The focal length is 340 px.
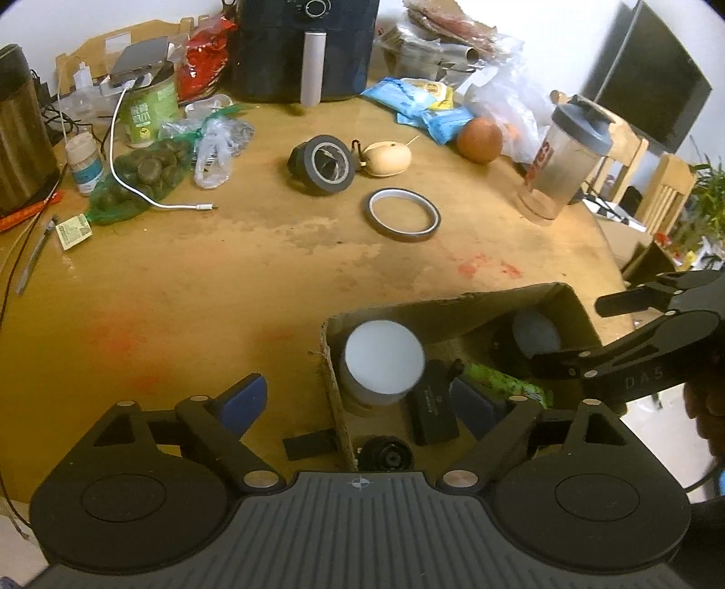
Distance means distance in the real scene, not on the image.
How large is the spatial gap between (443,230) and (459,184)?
4.59 inches

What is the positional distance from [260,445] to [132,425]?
6.98 inches

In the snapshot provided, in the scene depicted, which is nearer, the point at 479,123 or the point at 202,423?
the point at 202,423

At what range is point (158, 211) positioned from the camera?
338mm

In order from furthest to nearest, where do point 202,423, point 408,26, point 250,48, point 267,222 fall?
1. point 408,26
2. point 250,48
3. point 267,222
4. point 202,423

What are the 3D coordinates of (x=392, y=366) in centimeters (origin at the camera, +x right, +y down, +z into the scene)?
(2.1, 4.1, 21.2)

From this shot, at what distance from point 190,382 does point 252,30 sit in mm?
527

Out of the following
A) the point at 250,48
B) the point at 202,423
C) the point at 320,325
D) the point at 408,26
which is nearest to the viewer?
the point at 202,423

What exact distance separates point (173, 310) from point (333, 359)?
165 mm

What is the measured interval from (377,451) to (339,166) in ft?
1.05

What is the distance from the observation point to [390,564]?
0.04m

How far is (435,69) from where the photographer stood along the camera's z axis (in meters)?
0.55

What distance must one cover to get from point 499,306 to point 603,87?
123.3 cm

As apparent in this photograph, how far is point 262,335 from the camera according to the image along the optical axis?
0.28 m

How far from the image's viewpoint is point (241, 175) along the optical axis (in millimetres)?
392

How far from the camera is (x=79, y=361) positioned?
22.9cm

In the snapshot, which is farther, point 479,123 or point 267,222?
point 479,123

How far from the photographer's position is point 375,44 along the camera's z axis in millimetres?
536

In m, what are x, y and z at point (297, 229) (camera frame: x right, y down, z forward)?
(-0.067, -0.079, 0.355)

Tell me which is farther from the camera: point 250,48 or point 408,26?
point 408,26

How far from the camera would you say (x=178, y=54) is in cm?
48.2

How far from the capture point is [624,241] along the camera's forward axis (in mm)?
655

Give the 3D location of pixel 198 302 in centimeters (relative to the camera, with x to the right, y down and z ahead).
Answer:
(-14.8, 0.0, 28.6)
